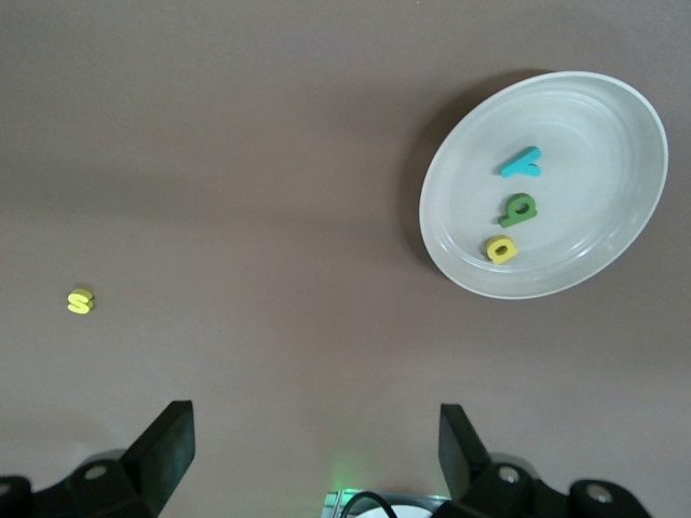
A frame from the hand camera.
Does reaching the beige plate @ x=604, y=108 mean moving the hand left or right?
right
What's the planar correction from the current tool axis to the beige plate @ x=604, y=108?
right by 20.6 cm and up by 15.7 cm
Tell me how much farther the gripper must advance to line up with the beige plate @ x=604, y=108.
16.7 cm
